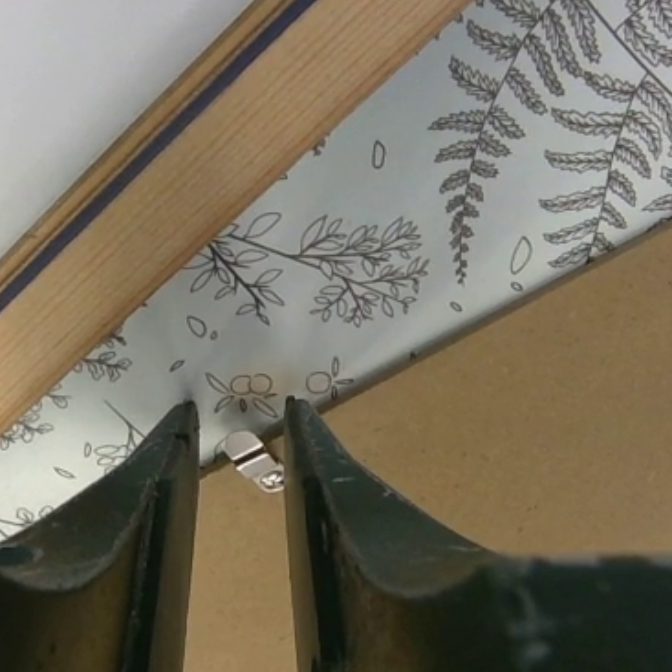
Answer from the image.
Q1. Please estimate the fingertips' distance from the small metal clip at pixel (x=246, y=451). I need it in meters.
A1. 0.012 m

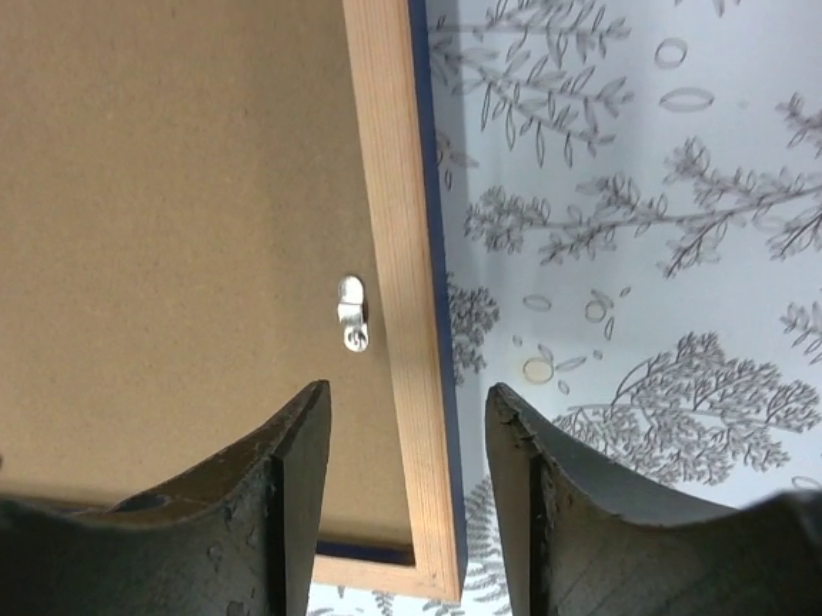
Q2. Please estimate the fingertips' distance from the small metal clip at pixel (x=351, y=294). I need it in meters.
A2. 0.042 m

